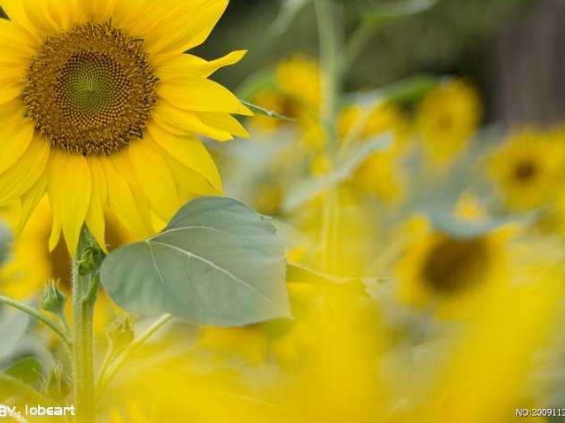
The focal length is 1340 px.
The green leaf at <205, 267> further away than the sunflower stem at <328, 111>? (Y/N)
N
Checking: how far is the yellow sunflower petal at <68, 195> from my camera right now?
70.2cm
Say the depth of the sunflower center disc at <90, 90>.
73.2cm
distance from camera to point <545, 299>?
47.1cm
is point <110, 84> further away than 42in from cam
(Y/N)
N
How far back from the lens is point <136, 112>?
73.1cm
